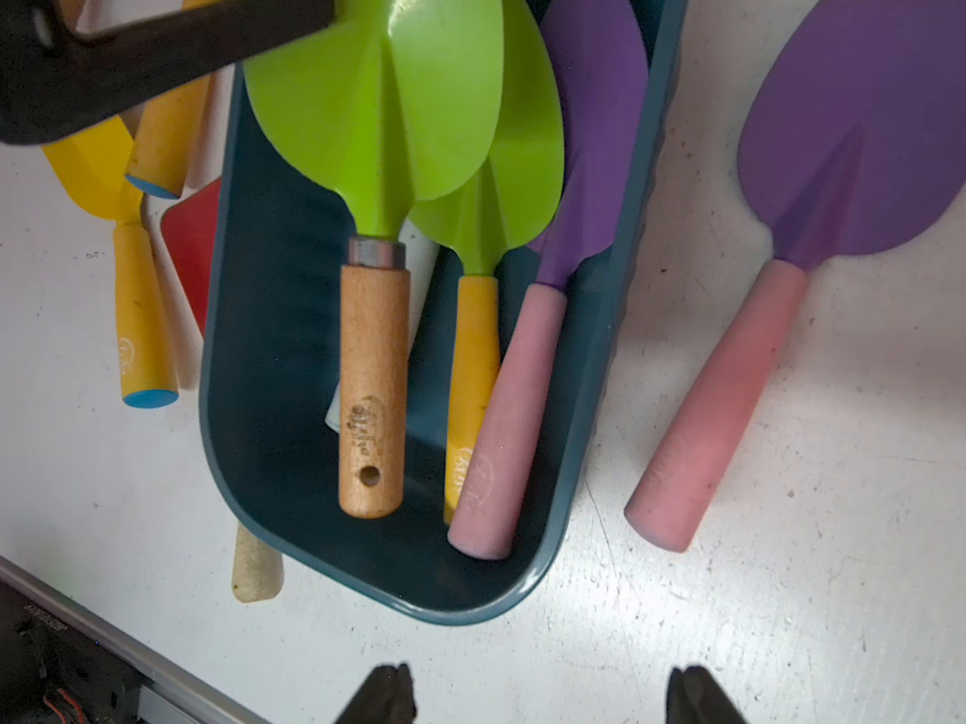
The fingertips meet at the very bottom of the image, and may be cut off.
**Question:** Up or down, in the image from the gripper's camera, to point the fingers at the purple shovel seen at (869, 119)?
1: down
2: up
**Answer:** 2

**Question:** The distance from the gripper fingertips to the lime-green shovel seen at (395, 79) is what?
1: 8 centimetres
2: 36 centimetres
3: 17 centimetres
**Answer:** 3

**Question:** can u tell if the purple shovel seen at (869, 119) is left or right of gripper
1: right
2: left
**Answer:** 1

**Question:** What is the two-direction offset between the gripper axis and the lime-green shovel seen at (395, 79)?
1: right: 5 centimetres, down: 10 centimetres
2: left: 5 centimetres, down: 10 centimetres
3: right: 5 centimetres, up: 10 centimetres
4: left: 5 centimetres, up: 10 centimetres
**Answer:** 4

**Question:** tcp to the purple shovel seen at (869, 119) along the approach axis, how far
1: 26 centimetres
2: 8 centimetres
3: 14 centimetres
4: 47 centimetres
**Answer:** 3

